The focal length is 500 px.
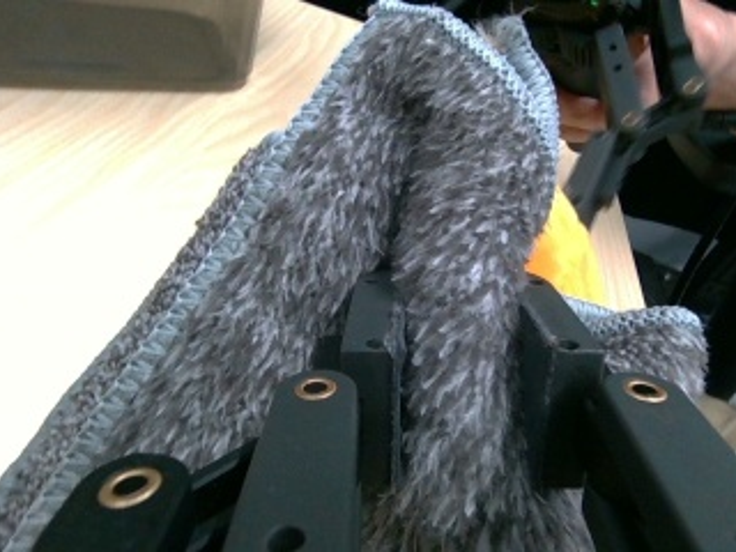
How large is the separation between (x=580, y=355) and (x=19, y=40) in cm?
31.1

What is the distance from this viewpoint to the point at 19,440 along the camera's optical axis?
15.6 cm

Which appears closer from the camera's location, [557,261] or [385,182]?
[385,182]

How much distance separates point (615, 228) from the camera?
31.5 cm

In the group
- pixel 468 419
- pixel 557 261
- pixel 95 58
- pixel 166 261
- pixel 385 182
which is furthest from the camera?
pixel 95 58

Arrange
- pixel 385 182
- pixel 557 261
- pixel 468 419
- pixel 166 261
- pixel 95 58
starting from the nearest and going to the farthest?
1. pixel 468 419
2. pixel 385 182
3. pixel 557 261
4. pixel 166 261
5. pixel 95 58

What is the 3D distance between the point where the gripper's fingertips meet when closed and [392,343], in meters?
0.039

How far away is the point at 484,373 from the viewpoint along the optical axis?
0.077 metres

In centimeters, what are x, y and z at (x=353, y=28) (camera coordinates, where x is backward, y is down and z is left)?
(-45.8, -22.7, 1.3)

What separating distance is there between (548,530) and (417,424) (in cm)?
2.6

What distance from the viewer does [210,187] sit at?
0.256 m

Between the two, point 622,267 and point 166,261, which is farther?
point 622,267

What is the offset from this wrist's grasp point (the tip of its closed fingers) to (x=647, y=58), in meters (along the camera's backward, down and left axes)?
(-0.068, -0.090, -0.088)

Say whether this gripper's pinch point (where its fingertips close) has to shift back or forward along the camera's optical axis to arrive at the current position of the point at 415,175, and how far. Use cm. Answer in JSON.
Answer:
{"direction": "back", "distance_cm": 2.0}

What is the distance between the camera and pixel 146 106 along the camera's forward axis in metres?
0.295

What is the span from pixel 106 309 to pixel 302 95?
0.211 m

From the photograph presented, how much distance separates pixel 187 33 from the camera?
29.1 cm

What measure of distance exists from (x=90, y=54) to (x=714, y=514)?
0.329 meters

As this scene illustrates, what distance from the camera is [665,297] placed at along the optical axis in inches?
53.20

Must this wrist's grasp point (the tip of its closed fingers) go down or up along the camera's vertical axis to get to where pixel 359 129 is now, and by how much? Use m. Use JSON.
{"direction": "up", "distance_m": 0.035}

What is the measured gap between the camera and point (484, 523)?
7.0 centimetres

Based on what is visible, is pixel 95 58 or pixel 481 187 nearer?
pixel 481 187

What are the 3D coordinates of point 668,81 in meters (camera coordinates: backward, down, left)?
(-0.165, -0.067, -0.104)

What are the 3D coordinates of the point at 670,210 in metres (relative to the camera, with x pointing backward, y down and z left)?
(-1.277, -0.176, -0.811)

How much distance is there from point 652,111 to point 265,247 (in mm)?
144

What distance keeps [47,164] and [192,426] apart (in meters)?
0.208

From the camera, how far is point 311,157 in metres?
0.098
